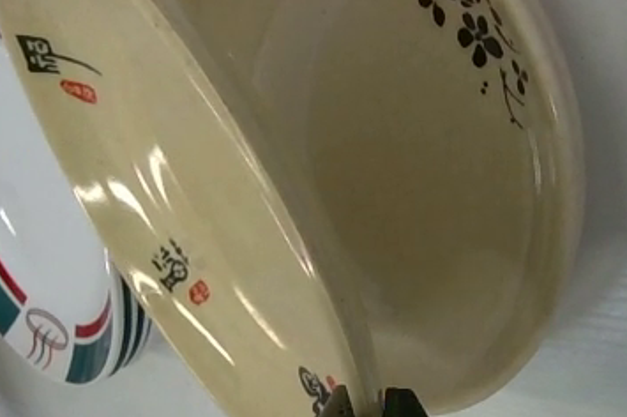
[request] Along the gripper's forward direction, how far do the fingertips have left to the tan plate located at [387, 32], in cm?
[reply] 9.1
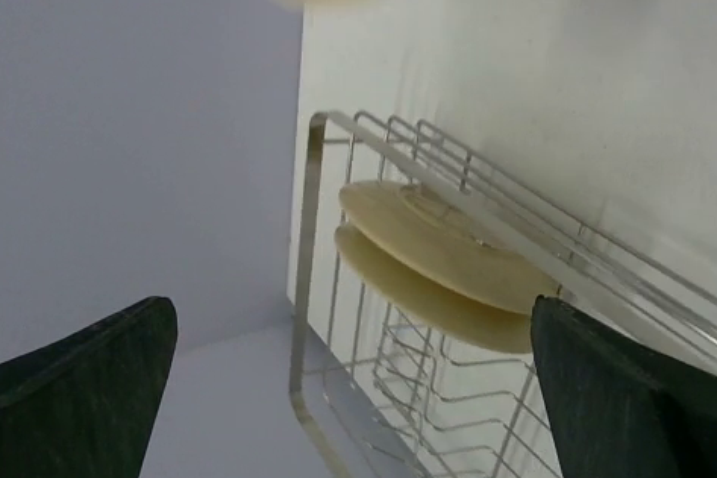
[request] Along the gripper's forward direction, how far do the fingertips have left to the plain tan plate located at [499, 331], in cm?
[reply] 8.0
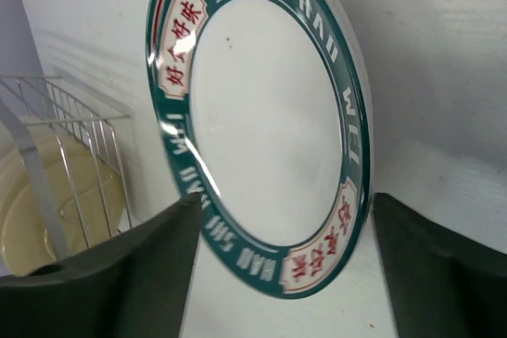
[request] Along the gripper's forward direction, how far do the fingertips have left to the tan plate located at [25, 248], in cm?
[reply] 8.8
